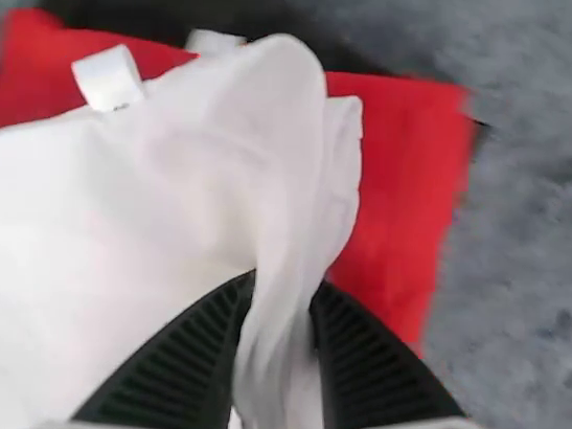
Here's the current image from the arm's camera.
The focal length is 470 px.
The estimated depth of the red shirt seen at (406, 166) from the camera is 158 mm.
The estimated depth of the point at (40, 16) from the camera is 162 mm.
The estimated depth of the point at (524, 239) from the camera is 206 mm.
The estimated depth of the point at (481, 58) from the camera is 198 mm.
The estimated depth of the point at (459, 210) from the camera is 205 mm.
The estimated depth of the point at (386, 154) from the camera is 159 mm.
